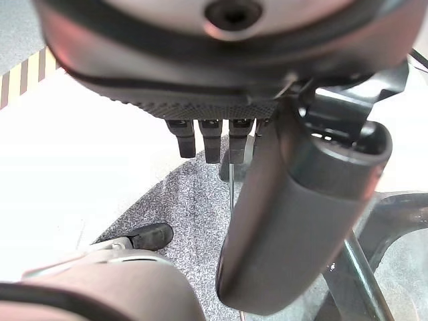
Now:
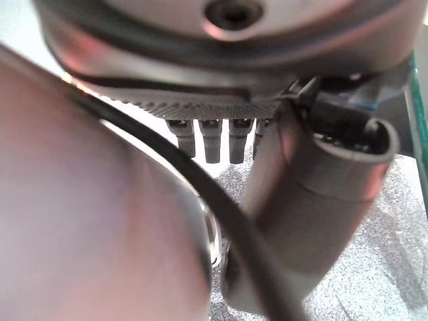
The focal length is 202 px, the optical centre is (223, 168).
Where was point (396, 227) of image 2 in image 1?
hidden
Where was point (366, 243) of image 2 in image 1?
hidden
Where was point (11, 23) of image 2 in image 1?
out of view
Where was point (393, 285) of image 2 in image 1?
hidden
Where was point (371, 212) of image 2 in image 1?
hidden
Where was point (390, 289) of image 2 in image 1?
hidden
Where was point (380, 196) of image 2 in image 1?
hidden
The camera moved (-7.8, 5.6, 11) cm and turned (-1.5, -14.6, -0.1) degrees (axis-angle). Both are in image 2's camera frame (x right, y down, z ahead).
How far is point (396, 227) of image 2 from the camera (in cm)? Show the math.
Match in image 1: hidden, so can't triangulate
Depth by eye ≈ 50.5 cm
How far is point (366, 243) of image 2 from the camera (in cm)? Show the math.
Match in image 1: hidden, so can't triangulate
Depth by eye ≈ 49.6 cm
